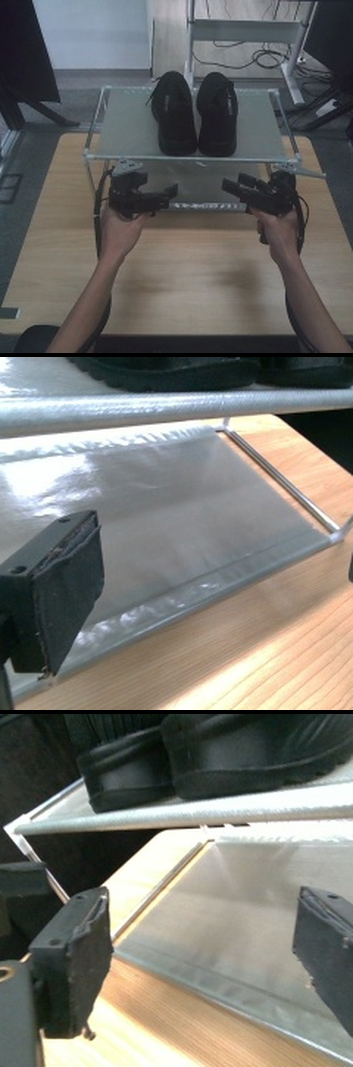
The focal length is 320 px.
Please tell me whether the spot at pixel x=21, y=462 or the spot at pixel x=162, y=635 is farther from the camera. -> The spot at pixel x=21, y=462
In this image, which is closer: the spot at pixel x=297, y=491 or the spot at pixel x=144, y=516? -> The spot at pixel x=144, y=516
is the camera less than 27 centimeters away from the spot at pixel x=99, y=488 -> No
